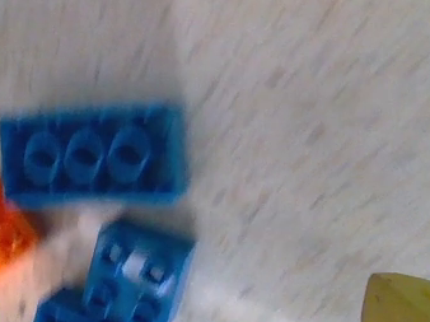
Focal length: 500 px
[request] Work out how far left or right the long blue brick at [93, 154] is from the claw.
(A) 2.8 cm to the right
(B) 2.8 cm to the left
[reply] B
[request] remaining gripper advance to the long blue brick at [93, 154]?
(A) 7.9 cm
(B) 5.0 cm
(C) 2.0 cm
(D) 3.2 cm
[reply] A
